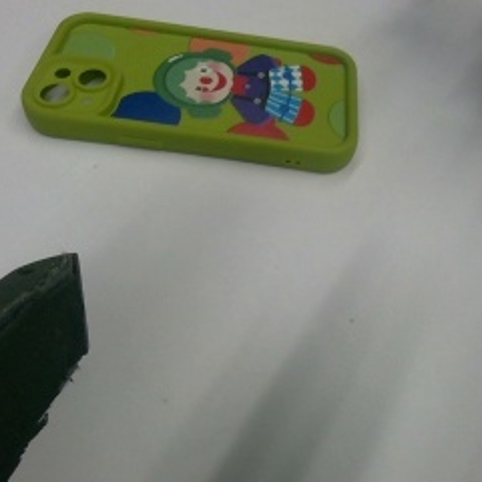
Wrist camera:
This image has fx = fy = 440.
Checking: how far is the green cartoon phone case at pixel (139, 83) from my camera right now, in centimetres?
approx. 20.2cm

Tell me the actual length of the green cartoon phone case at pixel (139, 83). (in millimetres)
approx. 150mm

